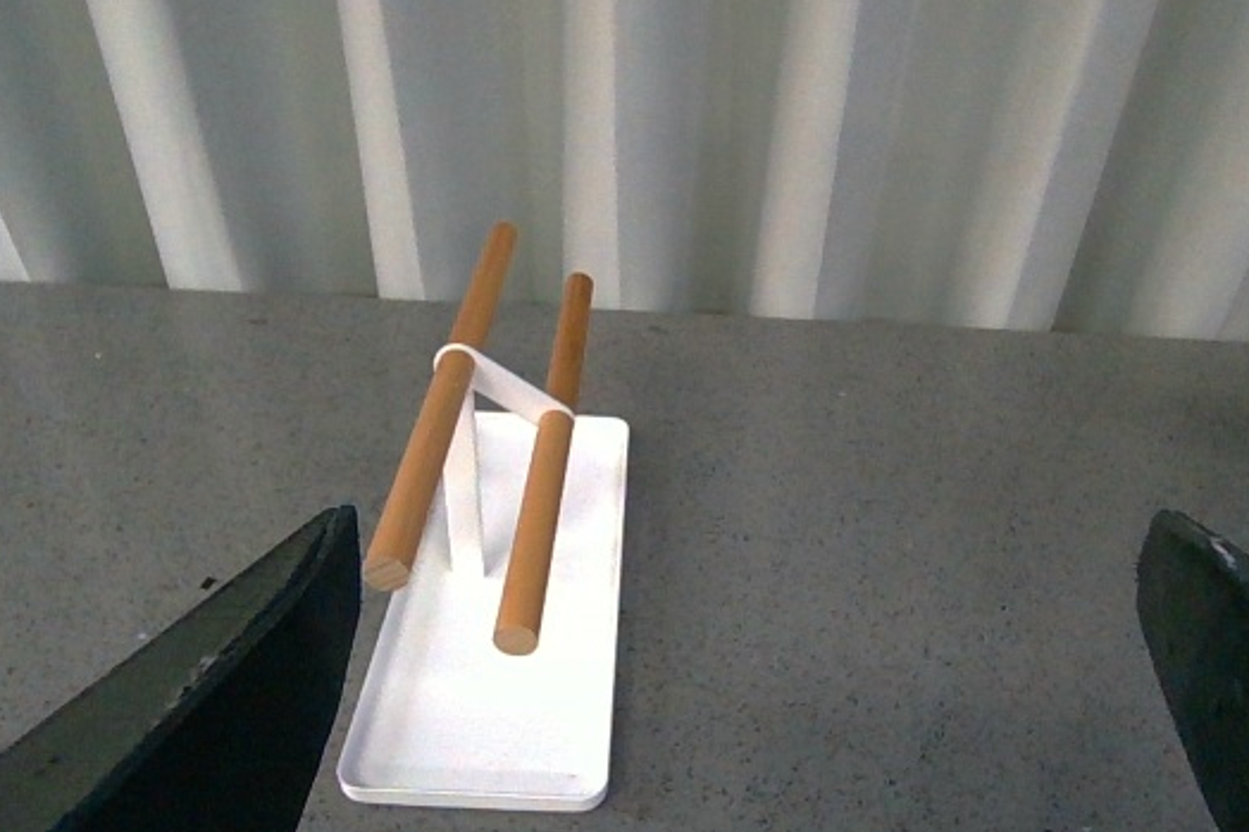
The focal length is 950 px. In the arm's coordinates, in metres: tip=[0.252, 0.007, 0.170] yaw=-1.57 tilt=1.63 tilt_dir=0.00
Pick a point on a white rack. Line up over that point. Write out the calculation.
White rack: at (489, 716)
Where the gripper would land: below the picture
Error right in the picture: about -0.071 m
Error up in the picture: about 0.209 m
Picture right, in the arm's axes = (cos(yaw), sin(yaw)) = (cos(-1.57), sin(-1.57)) = (0.001, -1.000)
Picture up, in the arm's axes = (-sin(yaw), cos(yaw)) = (1.000, 0.001)
Move = error right * picture right + error up * picture up = -0.071 * (0.001, -1.000) + 0.209 * (1.000, 0.001) = (0.209, 0.071) m
New position = tip + move = (0.252, 0.007) + (0.209, 0.071) = (0.461, 0.078) m
Length of the move = sqrt(0.209^2 + 0.071^2) = 0.221 m
Lined up before the move (within 0.02 m)? 0.221 >= 0.02, so no
